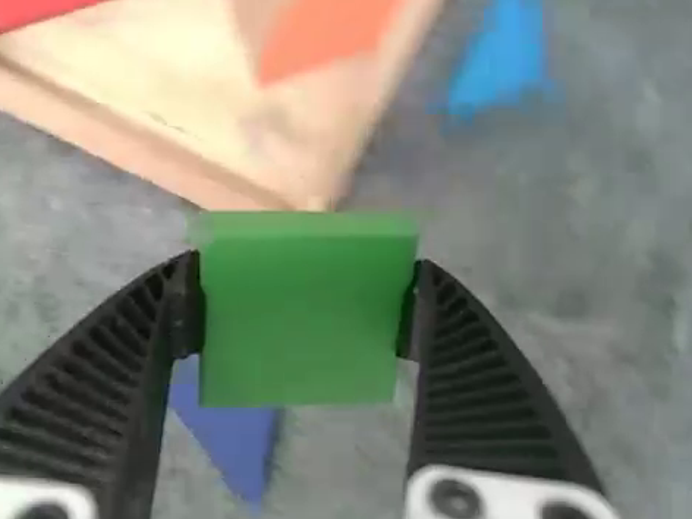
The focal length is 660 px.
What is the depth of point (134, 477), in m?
0.084
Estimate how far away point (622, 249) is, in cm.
21.3
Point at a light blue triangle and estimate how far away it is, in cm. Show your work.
Location: (503, 47)
Endpoints: (474, 35), (544, 68)
Apparent size = √((544 - 474)² + (68 - 35)²) = 77 px
Physical size ≈ 2.4 cm
Depth = focal length × physical size / apparent size = 660 × 2.4 / 77 = 20.6 cm
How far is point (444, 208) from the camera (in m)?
0.208
